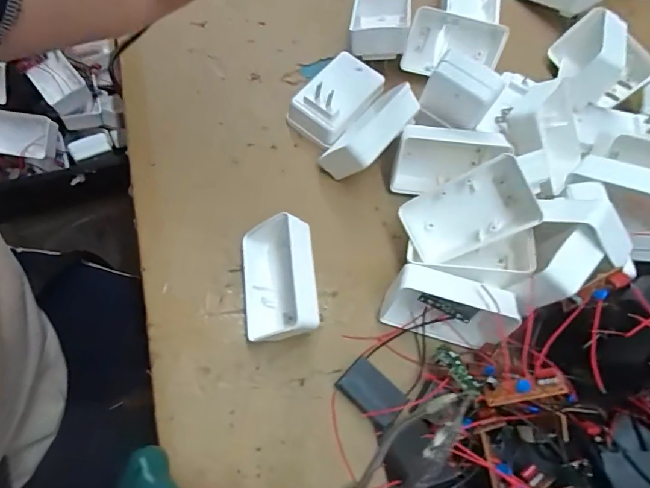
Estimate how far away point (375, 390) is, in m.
0.32
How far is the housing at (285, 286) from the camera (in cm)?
34.0
